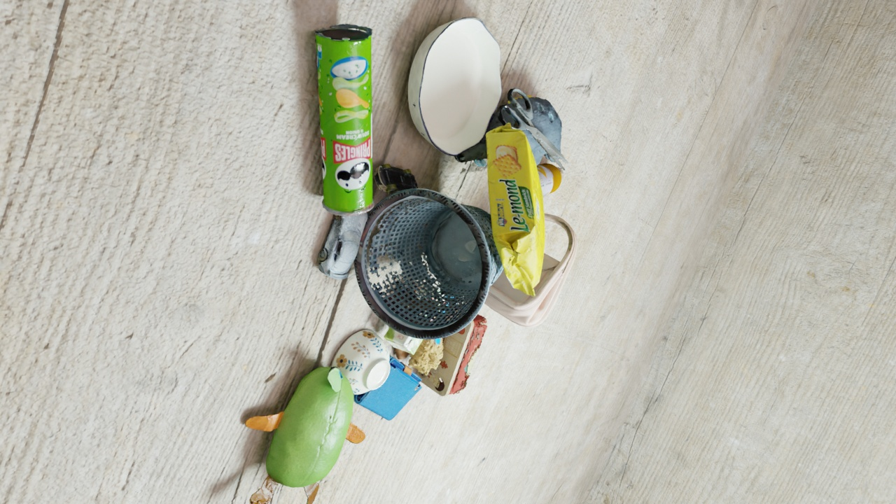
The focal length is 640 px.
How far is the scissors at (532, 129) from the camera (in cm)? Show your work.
Edge pixels: (501, 107), (566, 162)
True span across the line of sight ≈ 14.5 cm
Span in pixels = sqrt((566 - 501)^2 + (162 - 107)^2) = 85 px
Depth = focal length * true span / span in pixels = 640 * 14.5 / 85 = 109.2 cm
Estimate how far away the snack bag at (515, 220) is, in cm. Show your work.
Edge pixels: (509, 124), (524, 293)
True span across the line of sight ≈ 27.0 cm
Span in pixels = sqrt((524 - 509)^2 + (293 - 124)^2) = 170 px
Depth = focal length * true span / span in pixels = 640 * 27.0 / 170 = 101.6 cm
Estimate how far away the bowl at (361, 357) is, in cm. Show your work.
Edge pixels: (347, 338), (383, 384)
True span across the line of sight ≈ 10.0 cm
Span in pixels = sqrt((383 - 347)^2 + (384 - 338)^2) = 58 px
Depth = focal length * true span / span in pixels = 640 * 10.0 / 58 = 110.3 cm
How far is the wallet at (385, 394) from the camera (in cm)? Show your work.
Edge pixels: (402, 363), (362, 406)
True span across the line of sight ≈ 11.0 cm
Span in pixels = sqrt((402 - 362)^2 + (406 - 363)^2) = 59 px
Depth = focal length * true span / span in pixels = 640 * 11.0 / 59 = 119.3 cm
